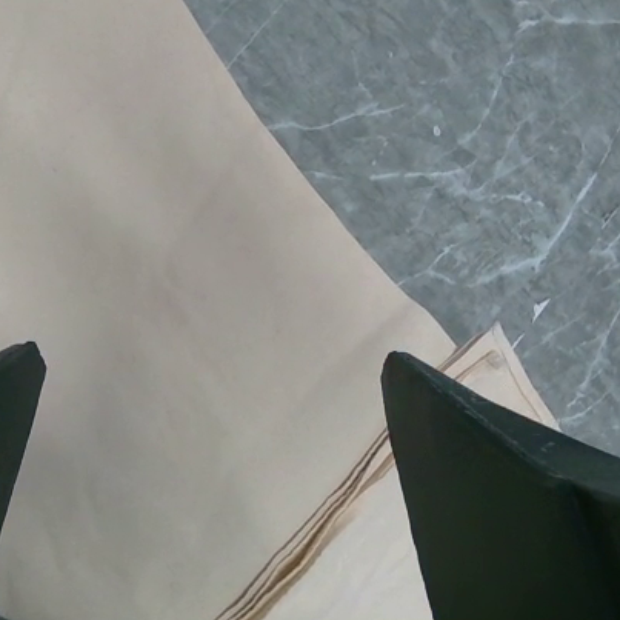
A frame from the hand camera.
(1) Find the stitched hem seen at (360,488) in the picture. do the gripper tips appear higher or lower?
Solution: higher
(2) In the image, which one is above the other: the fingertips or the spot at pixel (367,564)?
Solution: the fingertips
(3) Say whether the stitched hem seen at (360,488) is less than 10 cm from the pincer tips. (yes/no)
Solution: no
